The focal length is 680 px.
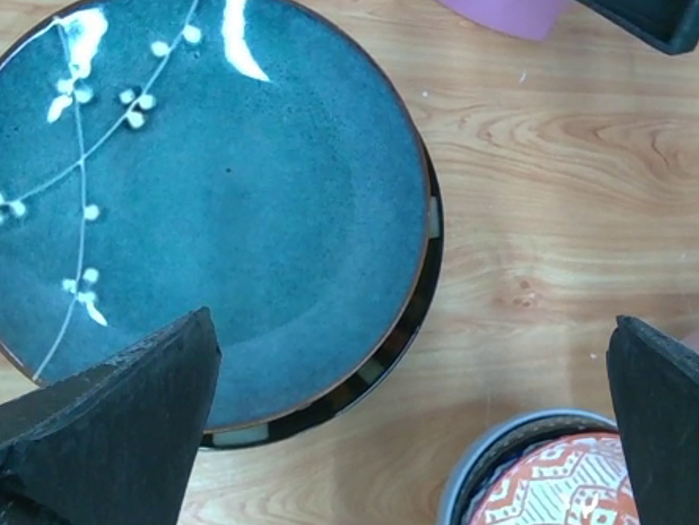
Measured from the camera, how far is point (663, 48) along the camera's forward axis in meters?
0.246

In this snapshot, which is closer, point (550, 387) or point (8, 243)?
point (8, 243)

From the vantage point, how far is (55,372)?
30.1 centimetres

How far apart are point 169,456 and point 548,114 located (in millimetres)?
349

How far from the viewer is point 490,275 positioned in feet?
1.277

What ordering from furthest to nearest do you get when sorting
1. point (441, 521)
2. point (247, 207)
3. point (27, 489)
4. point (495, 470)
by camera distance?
1. point (247, 207)
2. point (441, 521)
3. point (495, 470)
4. point (27, 489)

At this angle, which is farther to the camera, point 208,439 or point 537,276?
point 537,276

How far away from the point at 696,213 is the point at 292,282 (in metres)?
0.263

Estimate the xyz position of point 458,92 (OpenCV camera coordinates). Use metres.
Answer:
(0.067, -0.103, 0.405)

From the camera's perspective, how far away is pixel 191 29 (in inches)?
13.30

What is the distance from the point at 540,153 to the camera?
405 millimetres

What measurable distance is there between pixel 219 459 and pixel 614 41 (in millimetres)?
347

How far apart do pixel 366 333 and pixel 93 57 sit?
0.594ft

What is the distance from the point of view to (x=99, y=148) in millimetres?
332

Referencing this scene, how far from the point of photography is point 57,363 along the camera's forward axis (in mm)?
303

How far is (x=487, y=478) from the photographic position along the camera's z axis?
286mm

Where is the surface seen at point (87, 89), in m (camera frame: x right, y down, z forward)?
(-0.122, -0.081, 0.330)

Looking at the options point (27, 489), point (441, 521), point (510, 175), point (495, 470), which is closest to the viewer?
point (27, 489)

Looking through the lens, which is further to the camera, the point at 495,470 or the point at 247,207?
the point at 247,207

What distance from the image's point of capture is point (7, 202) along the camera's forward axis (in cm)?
31.5

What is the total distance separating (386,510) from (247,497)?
0.072m

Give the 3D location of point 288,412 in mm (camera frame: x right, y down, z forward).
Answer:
(-26, 65, 305)

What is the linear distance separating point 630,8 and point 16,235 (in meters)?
0.280
